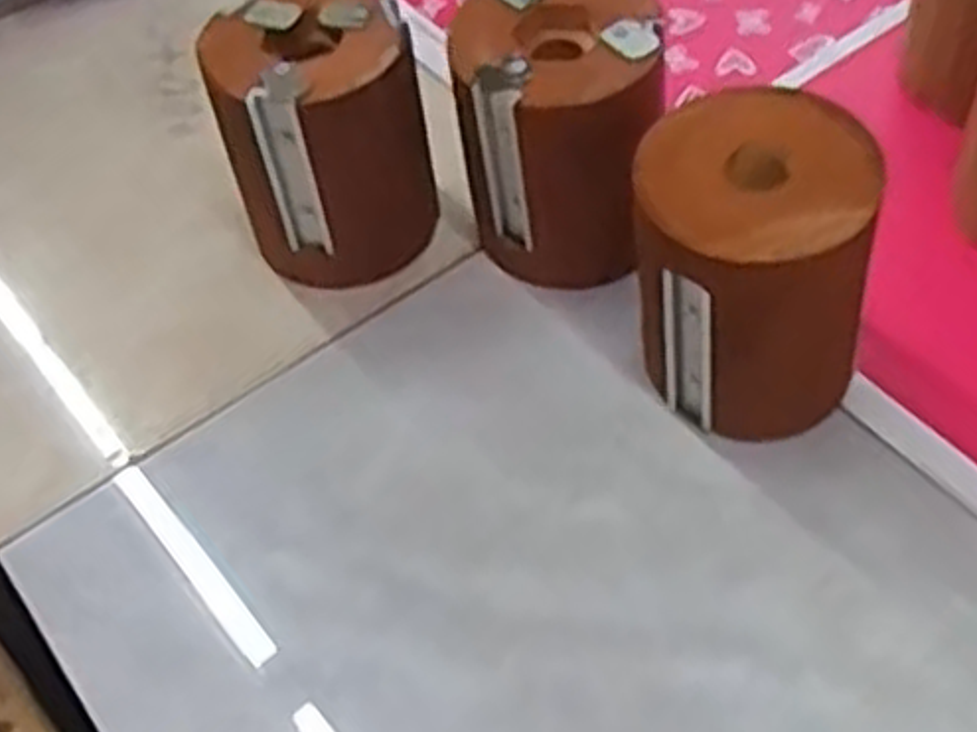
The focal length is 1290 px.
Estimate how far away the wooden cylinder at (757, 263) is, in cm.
44.4
